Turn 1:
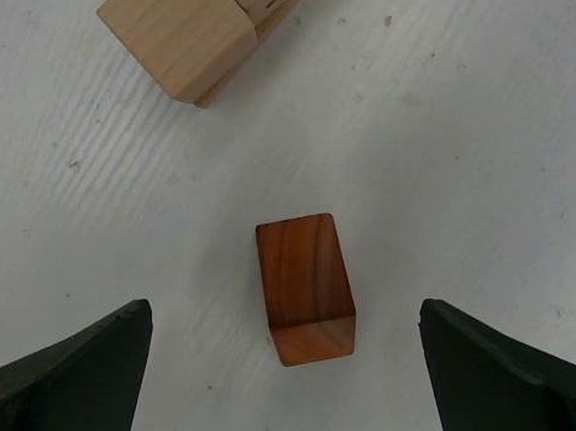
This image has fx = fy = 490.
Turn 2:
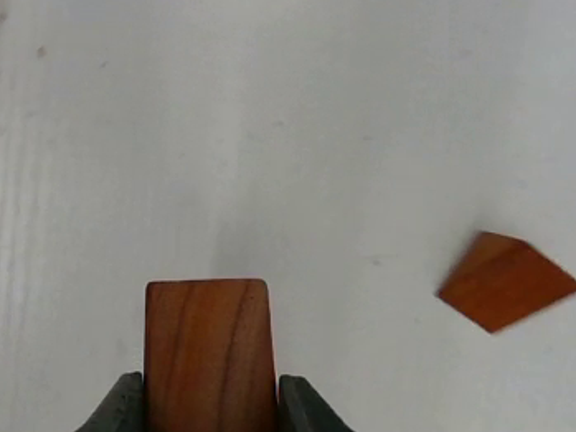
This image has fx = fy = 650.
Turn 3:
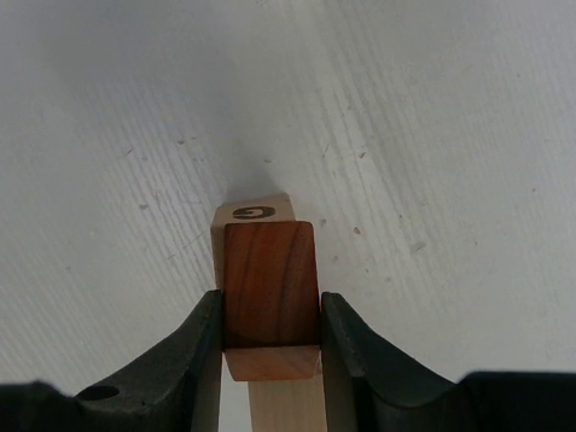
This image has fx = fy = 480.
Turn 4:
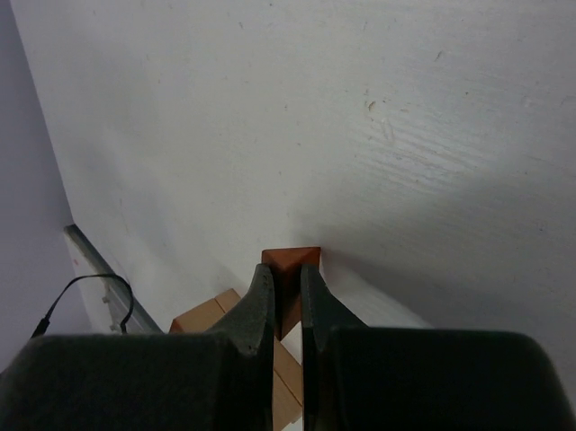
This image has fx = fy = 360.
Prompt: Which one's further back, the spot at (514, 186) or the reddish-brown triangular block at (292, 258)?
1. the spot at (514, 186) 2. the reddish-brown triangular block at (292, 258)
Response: 2. the reddish-brown triangular block at (292, 258)

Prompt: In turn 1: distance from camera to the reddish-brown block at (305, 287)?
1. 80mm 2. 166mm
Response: 2. 166mm

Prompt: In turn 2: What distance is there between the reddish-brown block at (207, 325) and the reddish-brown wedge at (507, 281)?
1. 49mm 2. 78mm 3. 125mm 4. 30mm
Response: 3. 125mm

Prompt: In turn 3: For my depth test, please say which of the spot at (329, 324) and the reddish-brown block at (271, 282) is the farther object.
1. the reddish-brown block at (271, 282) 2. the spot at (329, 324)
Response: 1. the reddish-brown block at (271, 282)

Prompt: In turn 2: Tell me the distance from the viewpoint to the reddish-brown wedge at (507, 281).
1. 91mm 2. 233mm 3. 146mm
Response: 2. 233mm

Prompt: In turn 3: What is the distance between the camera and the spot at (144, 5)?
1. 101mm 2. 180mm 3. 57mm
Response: 2. 180mm

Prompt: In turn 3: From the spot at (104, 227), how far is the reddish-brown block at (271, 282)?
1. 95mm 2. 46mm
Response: 1. 95mm

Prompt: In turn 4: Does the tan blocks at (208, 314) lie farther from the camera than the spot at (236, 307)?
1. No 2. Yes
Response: 2. Yes

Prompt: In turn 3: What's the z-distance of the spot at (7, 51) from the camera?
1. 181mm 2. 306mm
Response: 1. 181mm

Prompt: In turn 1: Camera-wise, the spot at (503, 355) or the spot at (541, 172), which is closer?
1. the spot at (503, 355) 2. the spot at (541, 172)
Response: 1. the spot at (503, 355)

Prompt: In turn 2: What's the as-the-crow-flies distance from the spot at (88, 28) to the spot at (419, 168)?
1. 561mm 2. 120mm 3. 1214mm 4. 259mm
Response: 2. 120mm

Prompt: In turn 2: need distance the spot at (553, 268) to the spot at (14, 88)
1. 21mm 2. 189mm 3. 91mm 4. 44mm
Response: 2. 189mm

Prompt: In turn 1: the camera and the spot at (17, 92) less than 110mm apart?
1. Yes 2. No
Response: 2. No

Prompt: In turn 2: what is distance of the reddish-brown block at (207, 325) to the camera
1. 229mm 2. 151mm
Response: 2. 151mm

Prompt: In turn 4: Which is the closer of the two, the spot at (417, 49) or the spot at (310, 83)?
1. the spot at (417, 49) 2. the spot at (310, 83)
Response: 1. the spot at (417, 49)

